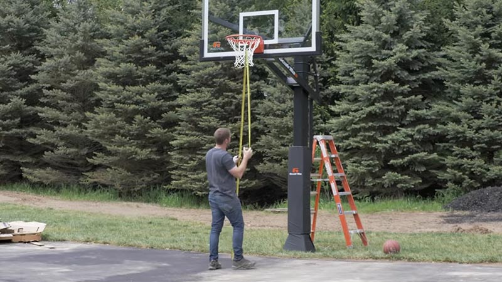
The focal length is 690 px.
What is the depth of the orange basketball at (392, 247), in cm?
1074.2
